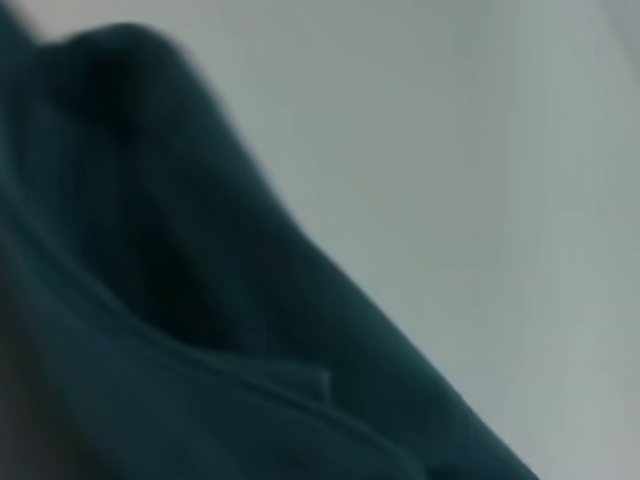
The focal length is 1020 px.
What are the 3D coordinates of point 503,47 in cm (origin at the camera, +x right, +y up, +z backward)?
(13.0, 13.6, -72.6)

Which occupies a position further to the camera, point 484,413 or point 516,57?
point 516,57

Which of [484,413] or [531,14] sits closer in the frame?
[484,413]

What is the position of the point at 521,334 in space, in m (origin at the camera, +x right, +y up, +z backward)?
(0.112, -0.053, -0.565)

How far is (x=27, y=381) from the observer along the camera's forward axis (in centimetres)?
24.8

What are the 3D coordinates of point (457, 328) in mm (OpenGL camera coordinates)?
(66, -42, -489)

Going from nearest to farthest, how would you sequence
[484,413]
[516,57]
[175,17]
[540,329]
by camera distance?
1. [175,17]
2. [484,413]
3. [540,329]
4. [516,57]

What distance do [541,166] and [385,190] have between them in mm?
276

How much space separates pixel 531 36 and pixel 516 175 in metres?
0.204

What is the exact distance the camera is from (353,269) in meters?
0.414

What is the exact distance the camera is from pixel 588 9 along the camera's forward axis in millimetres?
1037

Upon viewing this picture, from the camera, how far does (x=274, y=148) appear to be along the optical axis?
39.0cm

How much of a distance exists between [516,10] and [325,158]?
0.427 m

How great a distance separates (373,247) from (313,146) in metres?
0.053

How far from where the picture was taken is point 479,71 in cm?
65.8

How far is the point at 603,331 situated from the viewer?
70.8 cm

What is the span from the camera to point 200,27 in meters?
0.373

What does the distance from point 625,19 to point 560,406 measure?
0.604 m

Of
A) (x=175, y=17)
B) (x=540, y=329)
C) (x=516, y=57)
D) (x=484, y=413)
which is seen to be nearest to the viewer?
(x=175, y=17)

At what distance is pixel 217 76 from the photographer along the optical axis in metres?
0.372

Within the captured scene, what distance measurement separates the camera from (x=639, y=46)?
108.4cm

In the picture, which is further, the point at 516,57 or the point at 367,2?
the point at 516,57

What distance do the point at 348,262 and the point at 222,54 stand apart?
97mm
